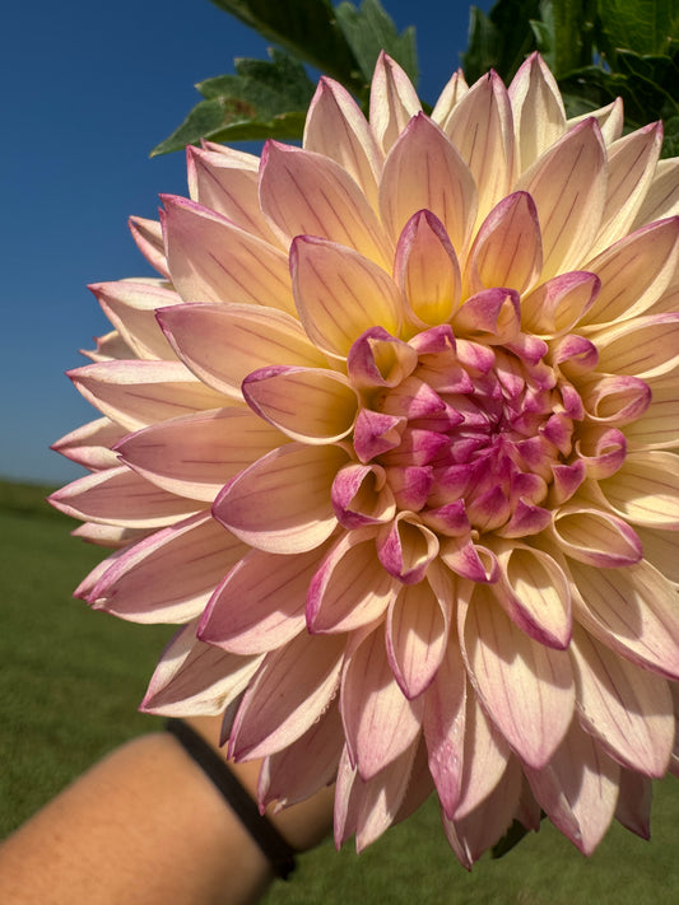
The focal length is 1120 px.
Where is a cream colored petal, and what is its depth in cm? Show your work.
Location: (516, 679)
Endpoints: (474, 591), (554, 750)
Size in the image = √((554 - 474)² + (750 - 591)²) = 178 px
Actual size ≈ 3.9 cm
Distance = focal length · actual size / size in the image = 1120 · 3.9 / 178 = 24.5 cm
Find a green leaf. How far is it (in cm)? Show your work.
Location: (247, 105)
Endpoints: (152, 152), (310, 80)
Size in the image = √((310 - 152)² + (152 - 80)²) = 174 px
Actual size ≈ 5.2 cm
Distance = focal length · actual size / size in the image = 1120 · 5.2 / 174 = 33.5 cm
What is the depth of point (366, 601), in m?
0.250
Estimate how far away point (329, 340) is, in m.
0.250
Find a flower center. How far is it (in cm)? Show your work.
Location: (464, 429)
Endpoints: (349, 368), (553, 477)
Size in the image = √((553 - 349)² + (477 - 368)²) = 231 px
Actual size ≈ 5.2 cm
Distance = focal length · actual size / size in the image = 1120 · 5.2 / 231 = 25.2 cm
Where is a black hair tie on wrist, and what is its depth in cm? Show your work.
Location: (236, 797)
Endpoints: (175, 719), (292, 871)
Size in the image = √((292 - 175)² + (871 - 719)²) = 192 px
Actual size ≈ 6.4 cm
Distance = focal length · actual size / size in the image = 1120 · 6.4 / 192 = 37.3 cm
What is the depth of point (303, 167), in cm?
23.9
